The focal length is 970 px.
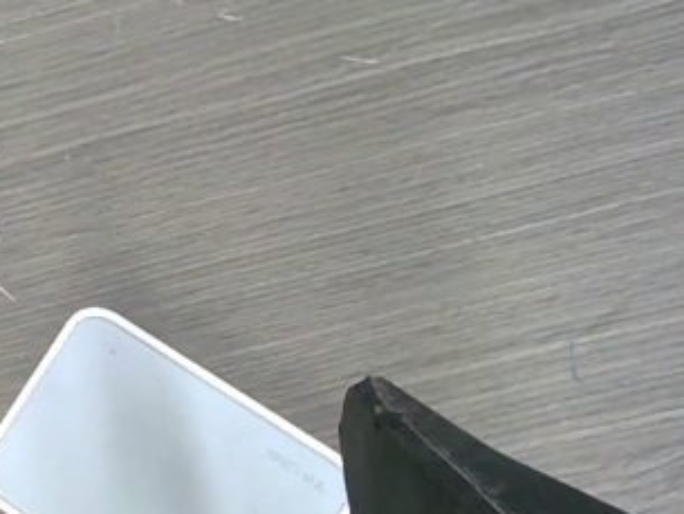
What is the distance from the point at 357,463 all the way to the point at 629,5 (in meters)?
0.260

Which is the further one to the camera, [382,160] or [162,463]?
[382,160]

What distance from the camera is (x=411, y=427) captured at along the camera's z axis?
4.71 inches

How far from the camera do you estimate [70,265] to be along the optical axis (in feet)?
1.049

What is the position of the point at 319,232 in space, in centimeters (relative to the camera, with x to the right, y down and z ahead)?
(-0.9, -0.8, 33.0)

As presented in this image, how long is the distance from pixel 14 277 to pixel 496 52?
0.181m

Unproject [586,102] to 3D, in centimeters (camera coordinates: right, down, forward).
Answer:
(7.9, -5.1, 34.7)

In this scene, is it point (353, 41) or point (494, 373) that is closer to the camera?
point (494, 373)

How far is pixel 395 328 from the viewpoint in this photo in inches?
12.79

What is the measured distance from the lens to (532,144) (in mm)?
342

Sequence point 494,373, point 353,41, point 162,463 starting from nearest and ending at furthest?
1. point 162,463
2. point 494,373
3. point 353,41

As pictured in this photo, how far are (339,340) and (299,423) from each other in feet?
0.099

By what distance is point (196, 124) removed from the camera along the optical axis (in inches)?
13.16

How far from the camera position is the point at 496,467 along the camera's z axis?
0.109 meters

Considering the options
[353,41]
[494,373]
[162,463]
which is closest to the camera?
[162,463]

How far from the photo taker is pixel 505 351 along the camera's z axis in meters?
0.326

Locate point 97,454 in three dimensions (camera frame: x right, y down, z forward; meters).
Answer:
(-0.074, 0.060, 0.286)

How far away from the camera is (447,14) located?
1.149 feet

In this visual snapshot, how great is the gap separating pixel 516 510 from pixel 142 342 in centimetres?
21.4

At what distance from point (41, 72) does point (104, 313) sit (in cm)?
9.7

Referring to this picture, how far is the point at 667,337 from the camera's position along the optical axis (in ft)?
1.089

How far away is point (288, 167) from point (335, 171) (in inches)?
0.62
